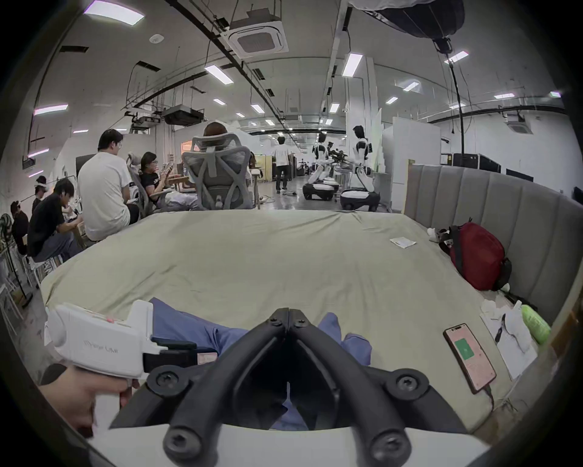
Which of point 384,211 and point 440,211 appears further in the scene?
point 384,211

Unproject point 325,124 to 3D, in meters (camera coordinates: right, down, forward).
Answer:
(1.450, -4.722, 6.434)

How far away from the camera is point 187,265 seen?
481mm

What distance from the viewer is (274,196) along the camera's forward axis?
14.230ft

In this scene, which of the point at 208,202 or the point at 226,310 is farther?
the point at 208,202

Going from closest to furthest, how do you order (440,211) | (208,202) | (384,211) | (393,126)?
(440,211) → (208,202) → (393,126) → (384,211)

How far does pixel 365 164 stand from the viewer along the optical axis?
2.713 m

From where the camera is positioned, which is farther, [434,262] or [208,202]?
[208,202]

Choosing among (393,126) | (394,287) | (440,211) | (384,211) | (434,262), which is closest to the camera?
(394,287)

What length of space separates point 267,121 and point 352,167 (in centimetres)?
567.7

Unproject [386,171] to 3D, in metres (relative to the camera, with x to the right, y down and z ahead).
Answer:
(1.881, -1.236, 2.969)

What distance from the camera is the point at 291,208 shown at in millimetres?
3253

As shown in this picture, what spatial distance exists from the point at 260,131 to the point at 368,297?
25.500 ft

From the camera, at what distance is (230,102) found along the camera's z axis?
5.645 meters

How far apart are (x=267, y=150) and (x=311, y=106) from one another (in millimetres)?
2849

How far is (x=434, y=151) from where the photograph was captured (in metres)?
2.153

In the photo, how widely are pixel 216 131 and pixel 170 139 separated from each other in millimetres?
7224

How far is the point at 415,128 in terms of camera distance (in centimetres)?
211.0

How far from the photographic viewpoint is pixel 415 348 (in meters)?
0.211

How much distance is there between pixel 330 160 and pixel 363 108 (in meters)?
3.260

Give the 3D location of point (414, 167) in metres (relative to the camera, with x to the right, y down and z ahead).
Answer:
(0.763, -0.414, 0.846)

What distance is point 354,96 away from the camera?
171.77 inches

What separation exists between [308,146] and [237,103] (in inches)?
145.54
